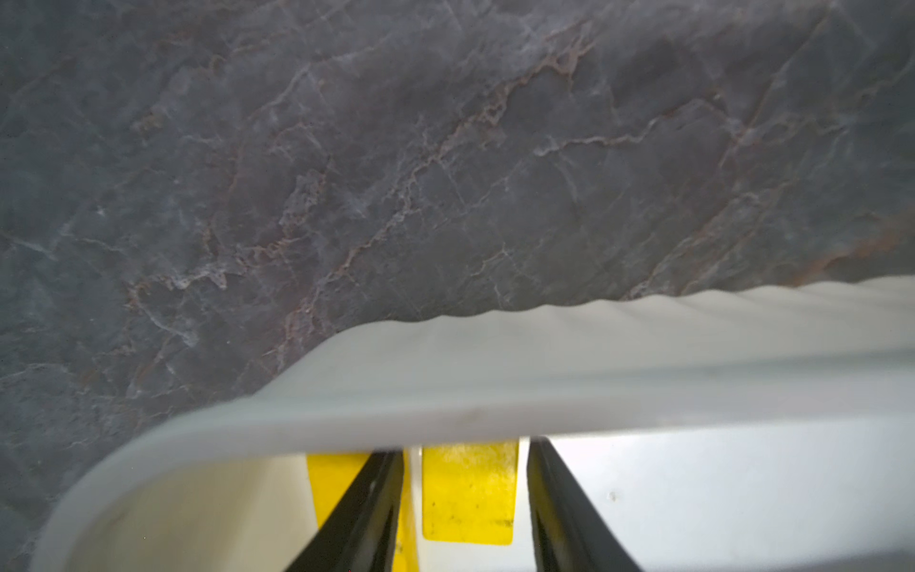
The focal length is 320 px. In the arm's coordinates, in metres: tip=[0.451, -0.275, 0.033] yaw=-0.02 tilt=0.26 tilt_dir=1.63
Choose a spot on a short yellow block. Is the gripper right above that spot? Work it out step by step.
Short yellow block: pixel (468, 495)
Going straight down, the gripper lands at: (462, 418)
Error right in the image ≈ 0.002 m
Error up in the image ≈ -0.020 m
Image right, in the arm's axes = (cos(yaw), sin(yaw)) = (cos(-0.02), sin(-0.02)) = (1.000, -0.020)
Image up, in the arm's axes = (-sin(yaw), cos(yaw)) = (0.020, 1.000)
Move = error right × image right + error up × image up = 0.002 × (1.000, -0.020) + (-0.020) × (0.020, 1.000) = (0.002, -0.020) m
Goal = tip + move = (0.451, -0.275) + (0.002, -0.020) = (0.453, -0.295) m
Length of the move = √(0.002² + (-0.020)²) = 0.02010 m
Lined up (within 0.02 m)? 0.02010 ≥ 0.02, so no
